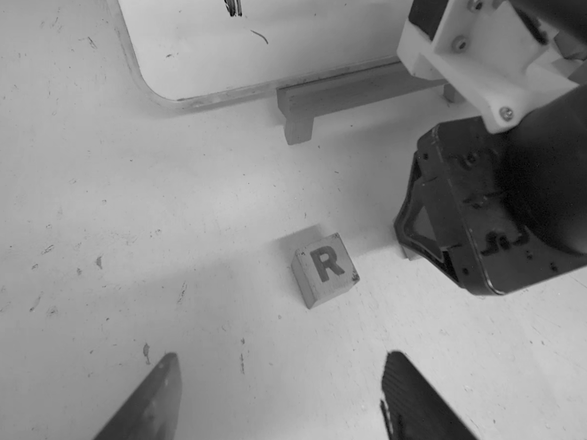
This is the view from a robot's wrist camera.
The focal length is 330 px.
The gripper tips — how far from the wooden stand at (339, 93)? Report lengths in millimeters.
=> 167
